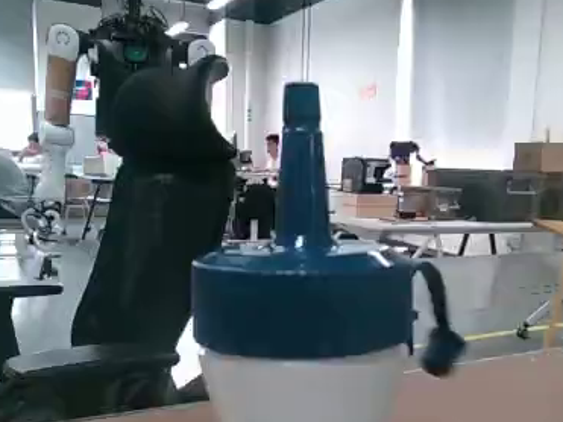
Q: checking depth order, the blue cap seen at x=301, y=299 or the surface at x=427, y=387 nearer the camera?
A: the blue cap seen at x=301, y=299
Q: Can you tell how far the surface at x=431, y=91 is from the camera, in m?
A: around 5.645 metres
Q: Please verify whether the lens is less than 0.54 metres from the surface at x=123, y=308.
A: no
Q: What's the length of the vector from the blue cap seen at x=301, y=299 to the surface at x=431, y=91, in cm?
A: around 584.3 centimetres
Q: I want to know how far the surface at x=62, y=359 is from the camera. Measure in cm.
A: around 85.6 centimetres
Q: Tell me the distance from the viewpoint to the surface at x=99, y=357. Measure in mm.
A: around 875 millimetres
